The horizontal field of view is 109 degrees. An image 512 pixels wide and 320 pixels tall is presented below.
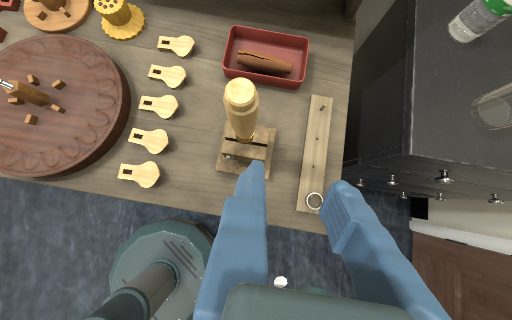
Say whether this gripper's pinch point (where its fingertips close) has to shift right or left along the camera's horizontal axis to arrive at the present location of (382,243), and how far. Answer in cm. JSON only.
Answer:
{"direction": "right", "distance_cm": 5.8}

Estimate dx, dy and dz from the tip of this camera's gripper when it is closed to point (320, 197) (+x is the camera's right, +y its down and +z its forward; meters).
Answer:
(0.111, 0.051, 0.176)

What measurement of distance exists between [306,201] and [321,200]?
0.028m

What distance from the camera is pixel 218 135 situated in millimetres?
361

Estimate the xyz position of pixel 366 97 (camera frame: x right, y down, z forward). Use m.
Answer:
(0.335, -0.189, 0.556)

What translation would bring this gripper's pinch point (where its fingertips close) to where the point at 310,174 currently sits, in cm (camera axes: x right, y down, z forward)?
(9.8, 1.1, 19.2)

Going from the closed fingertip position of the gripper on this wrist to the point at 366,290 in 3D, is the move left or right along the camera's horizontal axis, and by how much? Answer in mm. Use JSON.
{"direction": "right", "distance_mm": 47}

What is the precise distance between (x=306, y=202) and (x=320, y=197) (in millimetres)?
27

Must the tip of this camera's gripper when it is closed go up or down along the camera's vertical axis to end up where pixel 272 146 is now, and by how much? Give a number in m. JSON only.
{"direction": "up", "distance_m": 0.041}

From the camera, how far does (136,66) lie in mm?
381

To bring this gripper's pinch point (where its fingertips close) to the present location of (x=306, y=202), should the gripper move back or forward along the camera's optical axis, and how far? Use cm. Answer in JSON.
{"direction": "forward", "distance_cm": 17.3}

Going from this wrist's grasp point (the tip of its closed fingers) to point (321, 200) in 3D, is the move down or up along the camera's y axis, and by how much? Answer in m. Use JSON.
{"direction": "down", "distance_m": 0.056}

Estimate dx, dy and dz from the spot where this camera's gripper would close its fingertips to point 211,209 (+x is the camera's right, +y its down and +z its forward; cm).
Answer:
(-8.6, 7.5, 18.8)

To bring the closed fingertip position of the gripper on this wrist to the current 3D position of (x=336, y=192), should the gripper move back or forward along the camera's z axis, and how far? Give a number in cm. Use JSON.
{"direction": "back", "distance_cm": 1.9}

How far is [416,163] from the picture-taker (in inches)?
17.01

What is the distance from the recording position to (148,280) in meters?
0.708

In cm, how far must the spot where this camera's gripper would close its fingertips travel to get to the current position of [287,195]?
21.0

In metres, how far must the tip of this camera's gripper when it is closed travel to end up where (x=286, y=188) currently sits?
0.209
